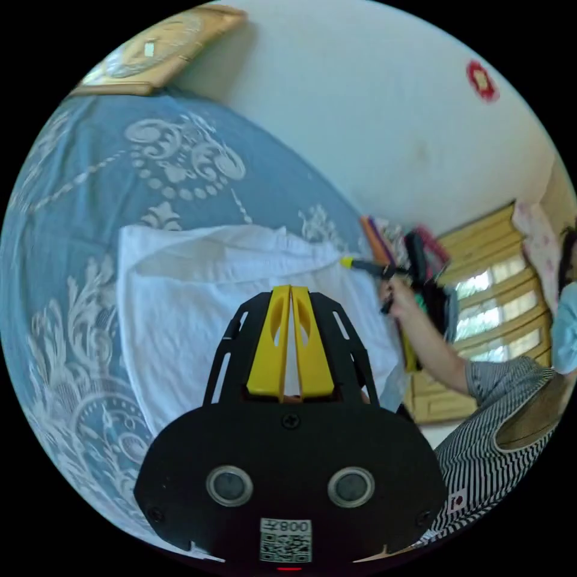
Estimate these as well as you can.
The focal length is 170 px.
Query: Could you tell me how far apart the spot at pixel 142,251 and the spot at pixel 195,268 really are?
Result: 7.2 centimeters
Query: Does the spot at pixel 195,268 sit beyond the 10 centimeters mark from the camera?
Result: yes
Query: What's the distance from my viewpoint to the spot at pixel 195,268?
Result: 19.1 centimeters
